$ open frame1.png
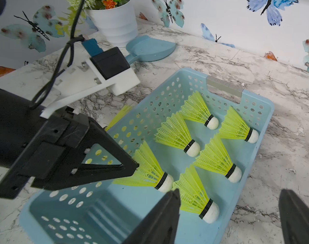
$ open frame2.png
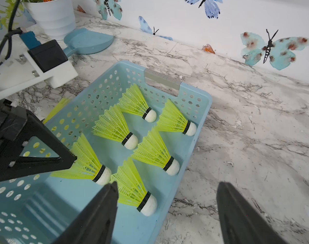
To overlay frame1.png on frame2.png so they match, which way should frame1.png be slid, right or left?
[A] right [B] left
[B]
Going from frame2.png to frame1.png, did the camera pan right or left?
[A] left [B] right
[A]
